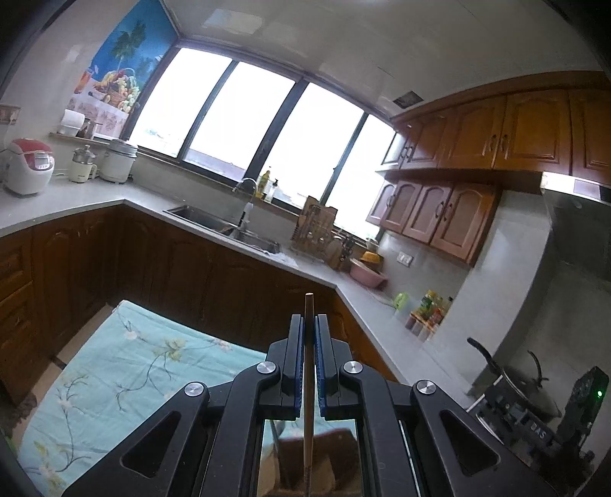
Prompt: Please determine how far apart the surface at (322, 271) and the surface at (255, 238) are.
(A) 0.6 meters (B) 0.9 meters
Response: (A)

Prompt: How far off is the surface at (255, 238) from whoever took this picture?
(A) 0.9 meters (B) 1.8 meters
Response: (B)

Prompt: Estimate the camera's range to the surface at (222, 229).
(A) 1.8 meters (B) 0.6 meters (C) 0.4 meters (D) 1.0 meters
Response: (A)

